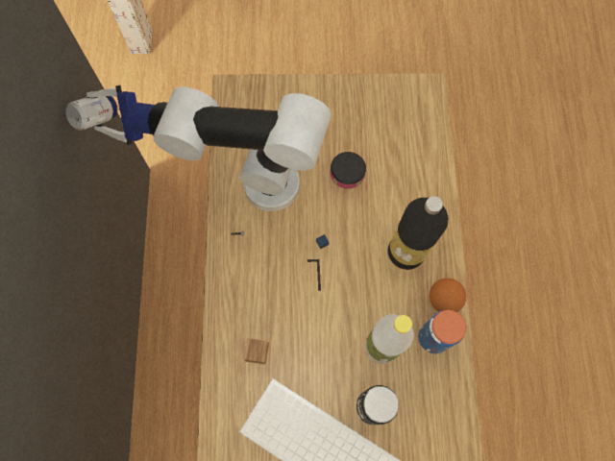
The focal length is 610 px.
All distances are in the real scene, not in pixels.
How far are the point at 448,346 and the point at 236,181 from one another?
2.039ft

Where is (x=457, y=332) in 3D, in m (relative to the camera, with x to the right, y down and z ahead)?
(0.297, 0.202, 1.210)

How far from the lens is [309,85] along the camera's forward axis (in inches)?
61.26

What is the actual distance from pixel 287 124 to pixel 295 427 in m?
0.63

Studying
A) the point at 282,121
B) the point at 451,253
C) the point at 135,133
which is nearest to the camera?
the point at 282,121

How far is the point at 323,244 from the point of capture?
4.595ft

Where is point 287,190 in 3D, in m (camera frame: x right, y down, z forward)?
(-0.046, -0.093, 1.428)

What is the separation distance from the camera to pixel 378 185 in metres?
1.47

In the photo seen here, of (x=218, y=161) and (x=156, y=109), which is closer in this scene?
(x=156, y=109)

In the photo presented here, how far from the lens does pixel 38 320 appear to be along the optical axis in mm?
1218

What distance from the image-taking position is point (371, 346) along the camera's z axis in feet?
4.07

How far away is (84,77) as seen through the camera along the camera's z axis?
148.8 cm

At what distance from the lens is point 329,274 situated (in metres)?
1.40

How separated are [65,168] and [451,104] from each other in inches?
55.84

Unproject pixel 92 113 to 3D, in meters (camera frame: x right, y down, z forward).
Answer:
(-0.468, -0.255, 1.334)

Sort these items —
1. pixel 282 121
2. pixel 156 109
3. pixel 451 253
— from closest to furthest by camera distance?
pixel 282 121, pixel 156 109, pixel 451 253

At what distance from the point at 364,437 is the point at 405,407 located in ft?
0.36

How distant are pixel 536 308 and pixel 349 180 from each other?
94.5 cm

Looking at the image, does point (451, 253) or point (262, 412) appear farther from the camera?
point (451, 253)

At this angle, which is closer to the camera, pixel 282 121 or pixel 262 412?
pixel 282 121

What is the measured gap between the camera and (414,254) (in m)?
1.29

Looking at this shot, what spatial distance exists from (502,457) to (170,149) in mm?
1373

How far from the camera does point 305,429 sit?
127.9 cm
